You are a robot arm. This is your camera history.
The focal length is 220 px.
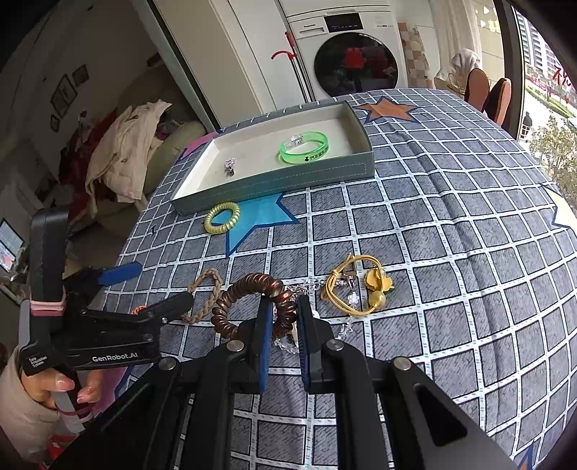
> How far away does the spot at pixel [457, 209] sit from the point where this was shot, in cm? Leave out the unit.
18.2
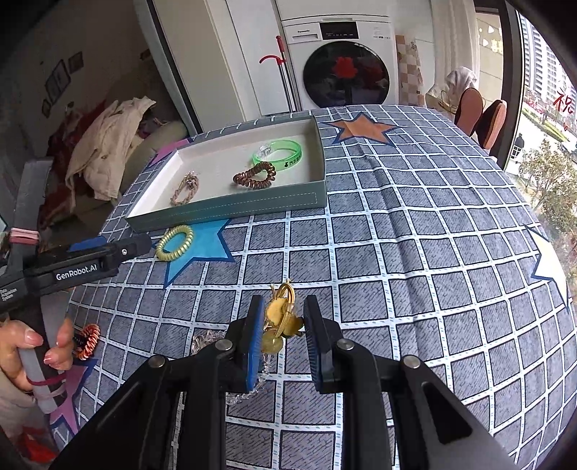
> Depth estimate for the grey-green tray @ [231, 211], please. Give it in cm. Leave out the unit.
25.3
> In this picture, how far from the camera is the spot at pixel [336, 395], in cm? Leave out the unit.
12.2
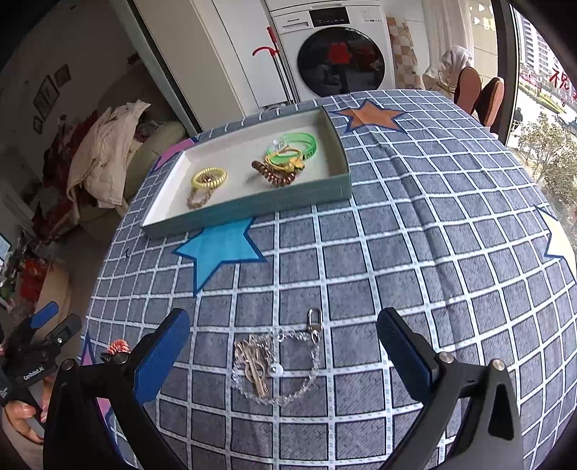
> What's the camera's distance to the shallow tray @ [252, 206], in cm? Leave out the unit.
24.6
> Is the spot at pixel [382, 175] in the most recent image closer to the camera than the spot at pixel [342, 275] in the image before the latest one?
No
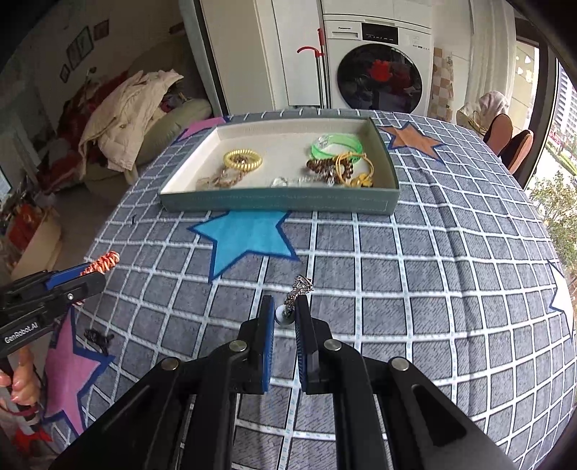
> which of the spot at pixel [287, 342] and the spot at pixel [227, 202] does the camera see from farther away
spot at pixel [227, 202]
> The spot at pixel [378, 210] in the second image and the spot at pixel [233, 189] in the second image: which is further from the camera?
spot at pixel [233, 189] in the second image
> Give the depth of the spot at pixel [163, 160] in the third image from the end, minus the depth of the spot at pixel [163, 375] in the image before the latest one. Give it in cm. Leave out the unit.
41.5
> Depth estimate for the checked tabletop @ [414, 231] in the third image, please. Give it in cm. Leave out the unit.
19.4
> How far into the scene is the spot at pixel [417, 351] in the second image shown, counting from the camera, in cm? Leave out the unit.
12.8
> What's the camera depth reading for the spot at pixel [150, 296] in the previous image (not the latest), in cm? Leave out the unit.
23.4
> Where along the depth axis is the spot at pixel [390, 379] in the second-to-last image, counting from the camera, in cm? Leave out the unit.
12.6
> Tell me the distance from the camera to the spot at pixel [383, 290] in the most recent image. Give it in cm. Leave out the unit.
17.5
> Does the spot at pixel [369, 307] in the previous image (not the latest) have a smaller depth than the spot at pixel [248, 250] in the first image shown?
Yes
